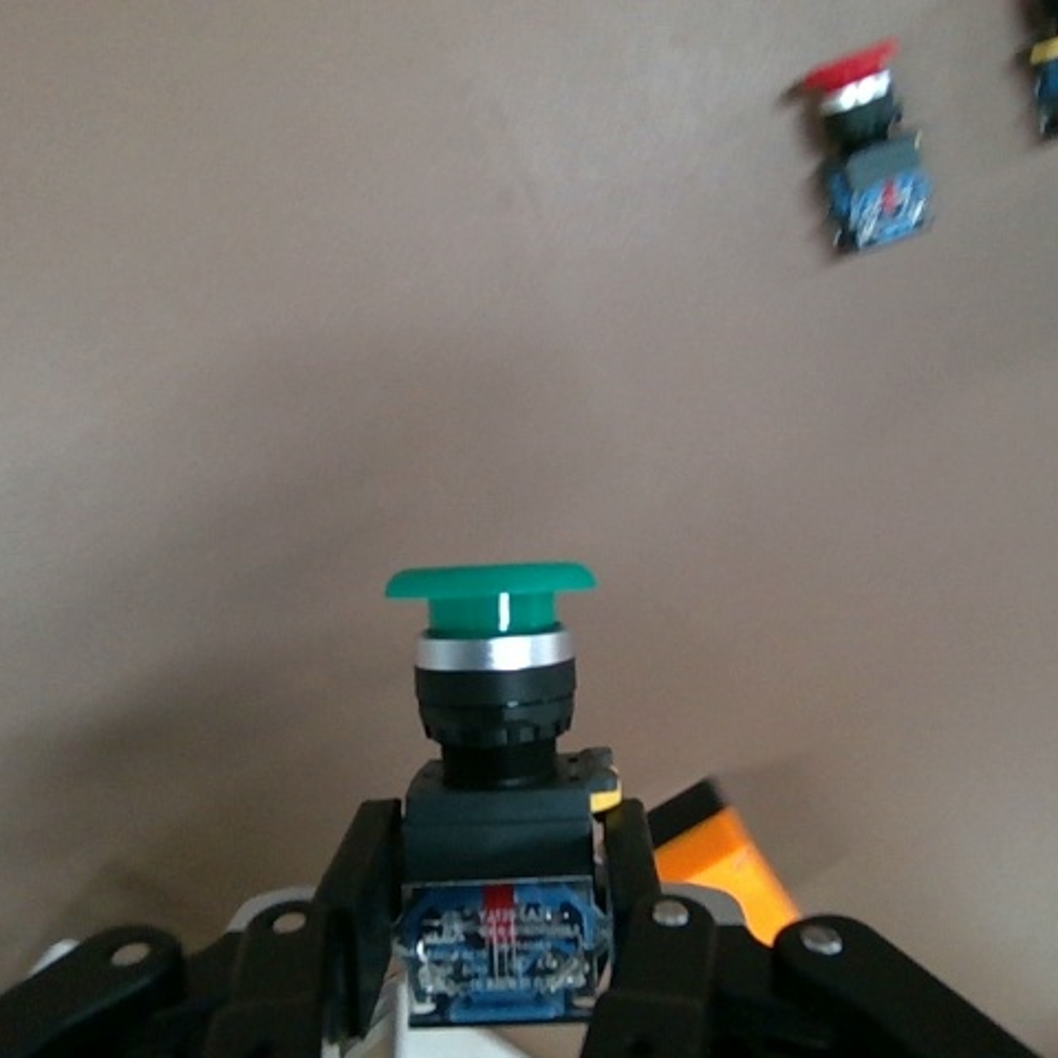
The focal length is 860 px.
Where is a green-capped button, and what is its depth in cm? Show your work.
Position in the image: (474, 600)
Edge pixels: (489, 564), (492, 635)
Size in pixels = sqrt((492 - 489)^2 + (635 - 564)^2) = 71 px
Physical size ≈ 1.2 cm
Distance = focal length * physical size / size in pixels = 860 * 1.2 / 71 = 14.5 cm
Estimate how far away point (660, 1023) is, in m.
0.09
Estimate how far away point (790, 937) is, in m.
0.11
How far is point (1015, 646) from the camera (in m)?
0.47
